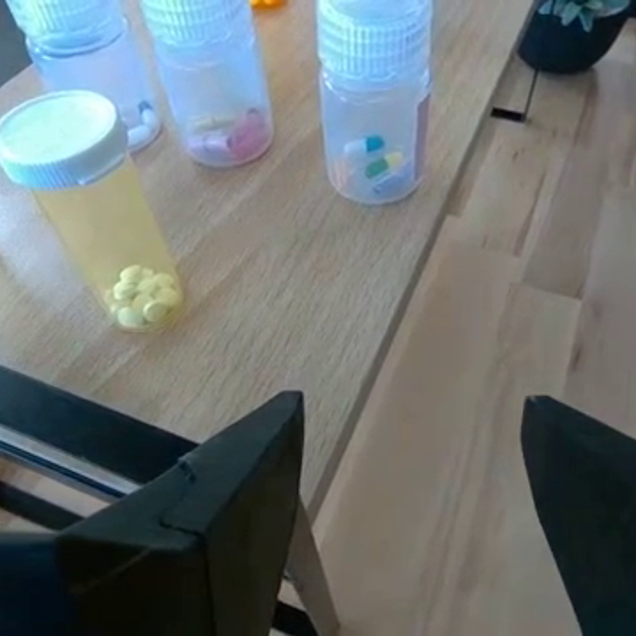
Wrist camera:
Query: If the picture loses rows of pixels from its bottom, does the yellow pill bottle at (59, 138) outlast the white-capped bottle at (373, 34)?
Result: No.
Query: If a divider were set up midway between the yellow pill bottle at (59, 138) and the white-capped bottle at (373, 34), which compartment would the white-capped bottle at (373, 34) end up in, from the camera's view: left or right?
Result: Right.
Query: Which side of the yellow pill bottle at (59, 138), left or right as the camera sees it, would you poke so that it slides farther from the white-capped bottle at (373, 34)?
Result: Right.
